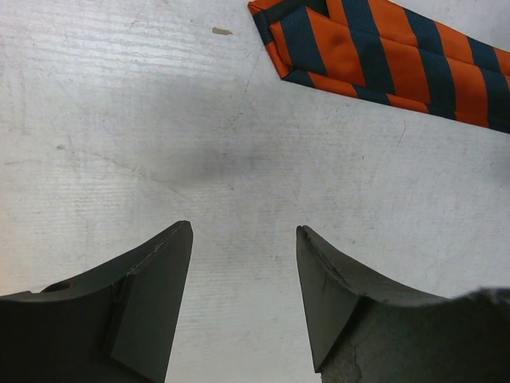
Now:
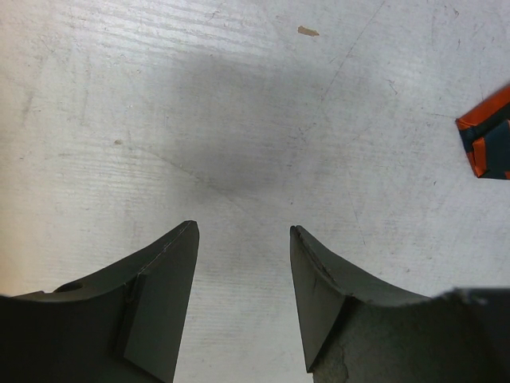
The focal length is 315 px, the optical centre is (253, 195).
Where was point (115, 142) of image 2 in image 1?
[58, 147]
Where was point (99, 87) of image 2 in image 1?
[35, 98]
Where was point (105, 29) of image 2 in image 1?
[33, 44]
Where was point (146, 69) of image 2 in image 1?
[77, 77]
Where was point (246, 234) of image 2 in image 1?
[194, 222]
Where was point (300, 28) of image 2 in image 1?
[214, 29]
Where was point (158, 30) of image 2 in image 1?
[83, 42]
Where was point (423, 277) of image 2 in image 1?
[369, 246]
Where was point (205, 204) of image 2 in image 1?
[151, 197]
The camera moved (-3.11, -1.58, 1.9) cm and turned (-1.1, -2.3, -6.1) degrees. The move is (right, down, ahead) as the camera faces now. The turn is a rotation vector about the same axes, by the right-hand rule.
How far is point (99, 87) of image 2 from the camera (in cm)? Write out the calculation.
In image 1: (35, 98)
Lens distortion: small
Corrected for the turn = (35, 98) rotated by (1.1, 2.3, 6.1) degrees = (63, 72)
Shift in x = 63 - 99 = -36 px
Pixels from centre = 63 - 253 = -190 px
Depth = (focal length × move right - pixels from centre × move ahead) / shift = (315 × (-3.11) - (-190) × 1.9) / (-36) = (-979.65 - (-361)) / (-36) = -618.65 / (-36) = 17.2 cm
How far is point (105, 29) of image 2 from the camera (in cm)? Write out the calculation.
In image 1: (33, 44)
Lens distortion: small
Corrected for the turn = (33, 44) rotated by (1.1, 2.3, 6.1) degrees = (66, 19)
Shift in x = 66 - 105 = -39 px
Pixels from centre = 66 - 253 = -187 px
Depth = (focal length × move right - pixels from centre × move ahead) / shift = (315 × (-3.11) - (-187) × 1.9) / (-39) = (-979.65 - (-355.3)) / (-39) = -624.35 / (-39) = 16.0 cm
